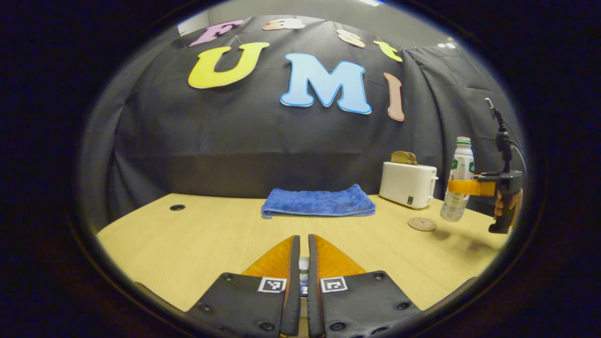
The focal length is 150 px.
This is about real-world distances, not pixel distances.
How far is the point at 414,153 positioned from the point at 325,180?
1.762 feet

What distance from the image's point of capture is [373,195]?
24.69 inches

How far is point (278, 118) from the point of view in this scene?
1.625 ft

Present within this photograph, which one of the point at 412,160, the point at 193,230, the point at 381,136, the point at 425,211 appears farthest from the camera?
the point at 381,136

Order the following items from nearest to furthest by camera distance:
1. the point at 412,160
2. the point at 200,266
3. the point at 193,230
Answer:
1. the point at 200,266
2. the point at 193,230
3. the point at 412,160

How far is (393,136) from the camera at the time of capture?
1.946ft

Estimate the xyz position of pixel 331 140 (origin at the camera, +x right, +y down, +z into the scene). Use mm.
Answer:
(114, -145, 544)

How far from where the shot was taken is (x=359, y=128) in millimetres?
555

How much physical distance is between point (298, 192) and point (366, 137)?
378 millimetres

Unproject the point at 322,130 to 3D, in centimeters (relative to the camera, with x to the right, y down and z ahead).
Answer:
(7.7, -18.4, 53.0)

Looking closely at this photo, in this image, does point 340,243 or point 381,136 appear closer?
point 340,243

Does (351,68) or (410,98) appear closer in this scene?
(351,68)

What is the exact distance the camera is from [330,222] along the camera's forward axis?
38.3 centimetres

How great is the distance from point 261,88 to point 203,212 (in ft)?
1.762

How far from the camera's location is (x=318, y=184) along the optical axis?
1.887ft

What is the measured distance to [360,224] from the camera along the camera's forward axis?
1.202ft

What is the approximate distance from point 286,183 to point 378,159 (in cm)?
41.7

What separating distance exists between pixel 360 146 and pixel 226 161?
527mm

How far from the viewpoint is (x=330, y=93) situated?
1.667 ft

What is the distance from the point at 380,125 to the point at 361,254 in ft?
1.936

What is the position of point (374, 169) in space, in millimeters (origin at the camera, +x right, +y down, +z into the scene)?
(323, -24, 604)

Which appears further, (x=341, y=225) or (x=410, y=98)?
(x=410, y=98)

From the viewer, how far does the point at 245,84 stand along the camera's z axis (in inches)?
17.69
